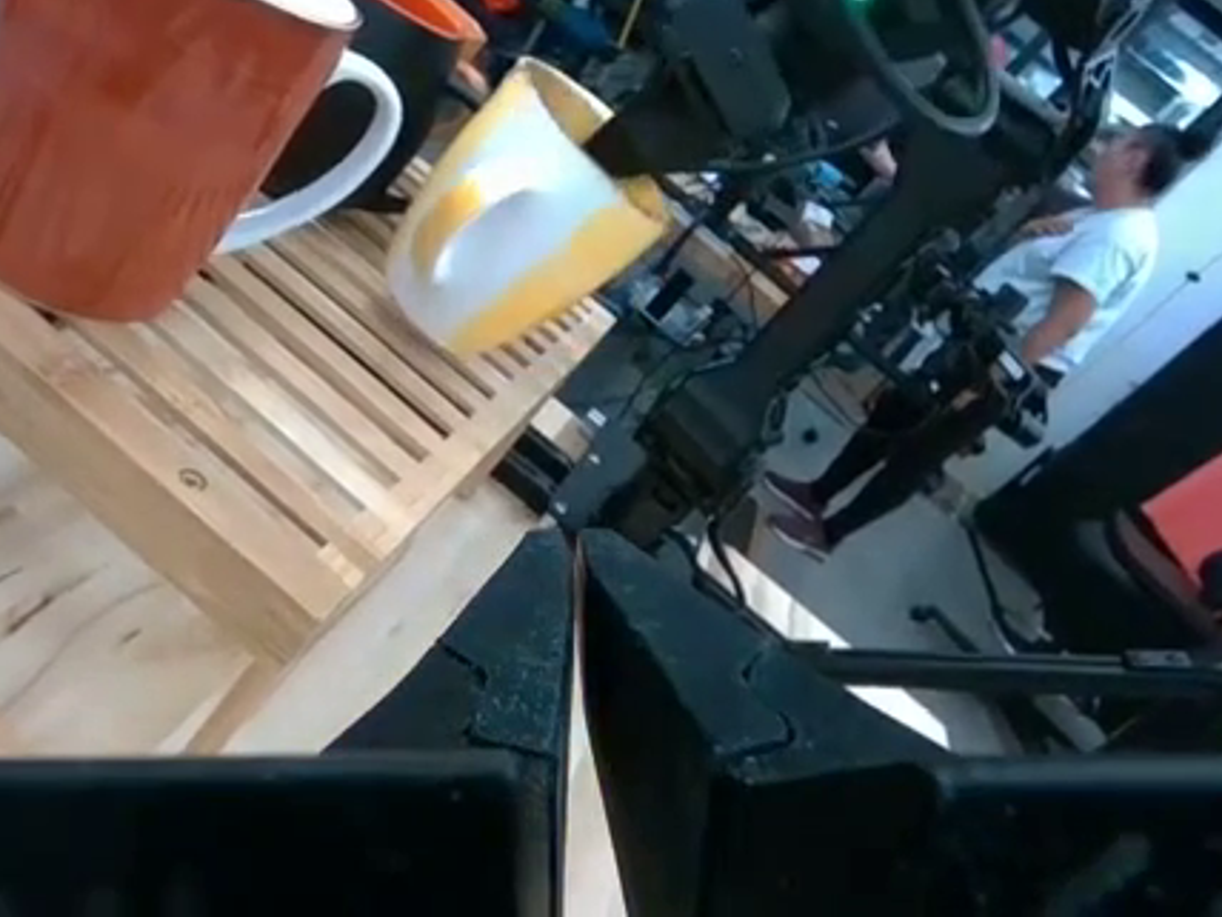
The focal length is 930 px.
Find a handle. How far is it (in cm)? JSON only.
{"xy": [501, 178], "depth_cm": 38.3}
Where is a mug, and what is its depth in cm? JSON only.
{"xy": [172, 27], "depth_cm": 23.7}
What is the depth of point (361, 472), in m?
0.330
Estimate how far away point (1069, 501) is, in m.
5.040
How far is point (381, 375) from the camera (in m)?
0.391
